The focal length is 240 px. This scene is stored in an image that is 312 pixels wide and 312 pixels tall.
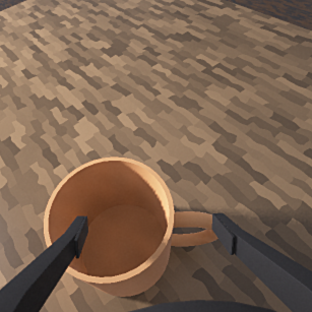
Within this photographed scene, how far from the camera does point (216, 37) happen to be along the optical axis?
0.409 m

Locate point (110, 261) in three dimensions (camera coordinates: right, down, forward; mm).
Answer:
(-41, 94, 206)

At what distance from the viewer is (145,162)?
10.67 inches

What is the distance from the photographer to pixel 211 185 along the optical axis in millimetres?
253

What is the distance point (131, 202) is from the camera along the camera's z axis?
9.13 inches

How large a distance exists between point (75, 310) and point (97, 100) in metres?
0.250

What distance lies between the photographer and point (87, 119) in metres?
0.312

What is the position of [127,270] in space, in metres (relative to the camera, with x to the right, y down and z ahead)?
(-0.025, 0.099, 0.202)

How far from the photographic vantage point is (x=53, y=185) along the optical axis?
10.04 inches

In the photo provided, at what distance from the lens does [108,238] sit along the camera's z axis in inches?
8.57

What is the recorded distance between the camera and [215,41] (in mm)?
402

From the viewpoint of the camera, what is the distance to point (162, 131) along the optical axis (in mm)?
296

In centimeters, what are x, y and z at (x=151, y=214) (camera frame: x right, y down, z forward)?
(-0.5, 5.6, 23.1)
